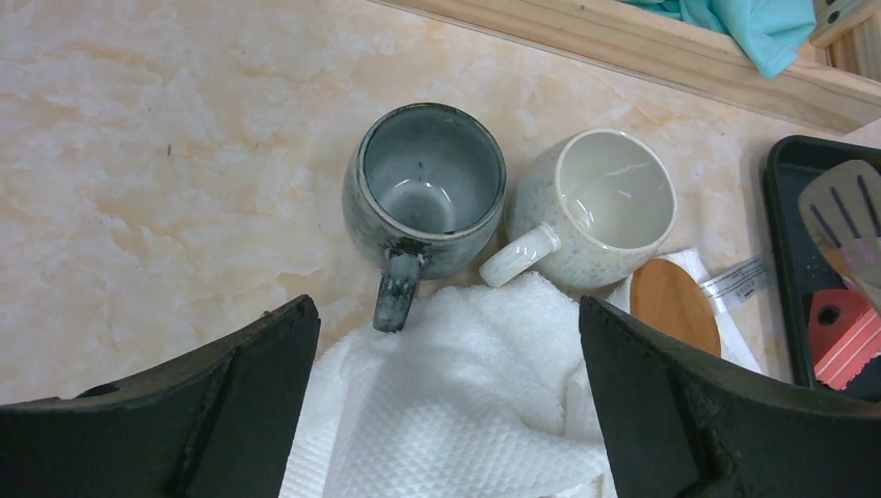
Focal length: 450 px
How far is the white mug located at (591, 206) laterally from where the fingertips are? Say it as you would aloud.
right by ten centimetres
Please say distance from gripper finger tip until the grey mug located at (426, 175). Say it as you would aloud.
eighteen centimetres
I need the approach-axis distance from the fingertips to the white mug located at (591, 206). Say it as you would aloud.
fifteen centimetres
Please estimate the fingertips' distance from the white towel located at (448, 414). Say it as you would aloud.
seven centimetres
